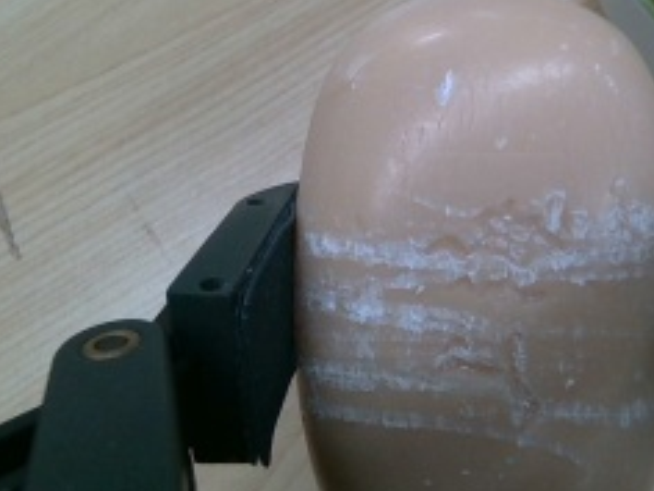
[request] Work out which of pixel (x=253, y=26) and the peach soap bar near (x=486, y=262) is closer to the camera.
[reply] peach soap bar near (x=486, y=262)
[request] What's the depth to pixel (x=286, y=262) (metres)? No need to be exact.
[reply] 0.08
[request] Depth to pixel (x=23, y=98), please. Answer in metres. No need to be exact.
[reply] 0.19
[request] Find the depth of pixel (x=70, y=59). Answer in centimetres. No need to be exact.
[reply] 19
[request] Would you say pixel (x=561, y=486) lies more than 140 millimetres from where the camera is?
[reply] no
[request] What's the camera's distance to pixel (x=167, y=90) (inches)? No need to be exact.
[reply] 7
